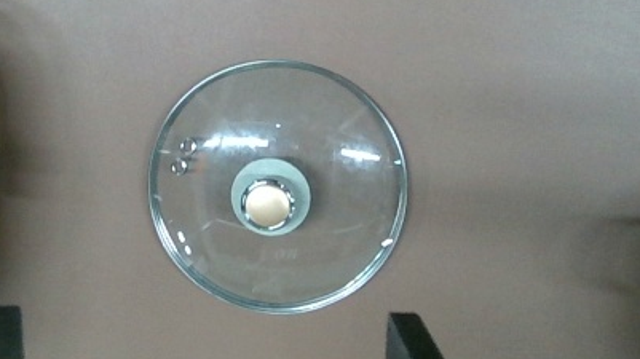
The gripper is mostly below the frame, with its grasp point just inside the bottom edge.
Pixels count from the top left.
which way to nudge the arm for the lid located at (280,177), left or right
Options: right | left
right
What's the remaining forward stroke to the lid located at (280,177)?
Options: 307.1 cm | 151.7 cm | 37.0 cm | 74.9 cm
37.0 cm
